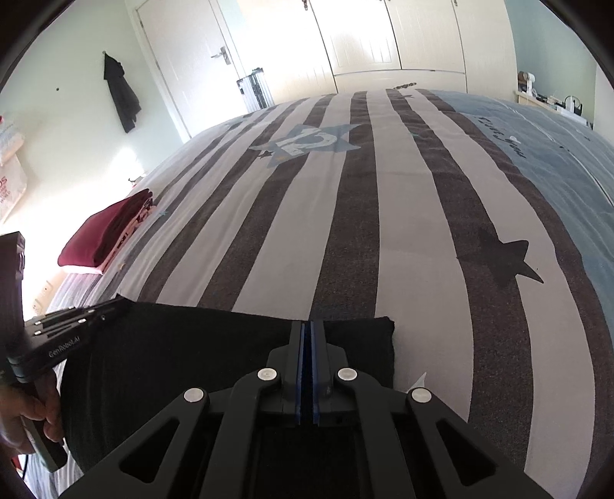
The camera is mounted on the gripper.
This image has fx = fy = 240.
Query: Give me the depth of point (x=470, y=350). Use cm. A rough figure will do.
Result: 10 cm
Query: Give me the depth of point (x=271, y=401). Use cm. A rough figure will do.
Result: 7 cm
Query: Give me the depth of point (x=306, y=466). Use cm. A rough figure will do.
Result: 9 cm
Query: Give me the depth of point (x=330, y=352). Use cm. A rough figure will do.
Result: 9 cm
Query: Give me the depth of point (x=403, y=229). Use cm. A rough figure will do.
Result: 18 cm
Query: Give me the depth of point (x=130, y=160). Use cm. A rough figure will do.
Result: 148 cm
